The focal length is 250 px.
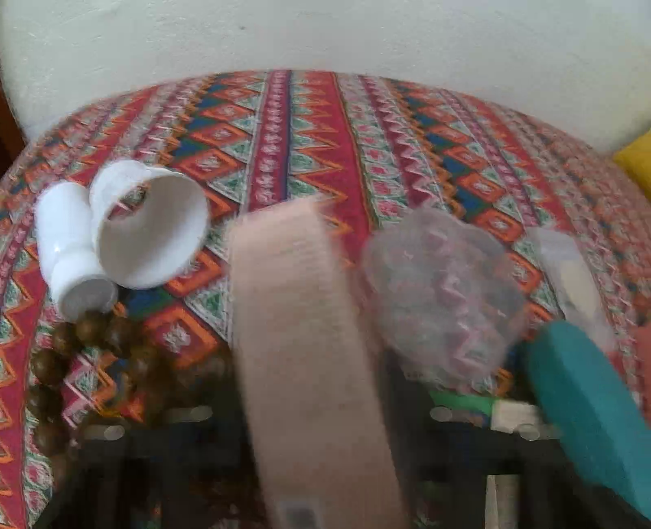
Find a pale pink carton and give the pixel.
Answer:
(309, 346)

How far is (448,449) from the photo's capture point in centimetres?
5.1

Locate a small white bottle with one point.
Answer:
(73, 261)

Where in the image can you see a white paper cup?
[150, 228]
